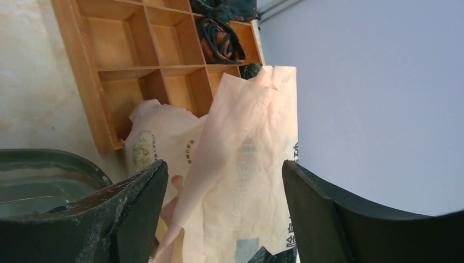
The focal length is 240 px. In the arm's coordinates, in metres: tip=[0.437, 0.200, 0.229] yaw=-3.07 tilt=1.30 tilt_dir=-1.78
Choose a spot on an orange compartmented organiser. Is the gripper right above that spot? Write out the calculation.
Orange compartmented organiser: at (131, 39)
Where the gripper would land: (206, 168)
Gap right in the picture ~ -0.004 m
Gap up in the picture ~ 0.202 m
Picture right, in the arm's axes = (cos(yaw), sin(yaw)) = (cos(-3.07), sin(-3.07)) = (-0.997, -0.072)
Picture up, in the arm's axes = (-sin(yaw), cos(yaw)) = (0.072, -0.997)
Move = gap right * picture right + gap up * picture up = -0.004 * (-0.997, -0.072) + 0.202 * (0.072, -0.997) = (0.019, -0.201) m
New position = tip + move = (0.437, 0.200) + (0.019, -0.201) = (0.456, -0.001) m
Distance to move = sqrt(0.019**2 + (-0.201)**2) = 0.202 m
Lined up (within 0.02 m)? 0.202 >= 0.02, so no
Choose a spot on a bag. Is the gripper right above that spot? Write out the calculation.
Bag: at (231, 216)
Where the gripper would land: (206, 168)
Gap right in the picture ~ 0.034 m
Gap up in the picture ~ -0.032 m
Picture right, in the arm's axes = (cos(yaw), sin(yaw)) = (cos(-3.07), sin(-3.07)) = (-0.997, -0.072)
Picture up, in the arm's axes = (-sin(yaw), cos(yaw)) = (0.072, -0.997)
Move = gap right * picture right + gap up * picture up = 0.034 * (-0.997, -0.072) + (-0.032) * (0.072, -0.997) = (-0.036, 0.029) m
New position = tip + move = (0.437, 0.200) + (-0.036, 0.029) = (0.401, 0.229) m
Distance to move = sqrt((-0.036)**2 + 0.029**2) = 0.046 m
Lined up (within 0.02 m)? 0.046 >= 0.02, so no
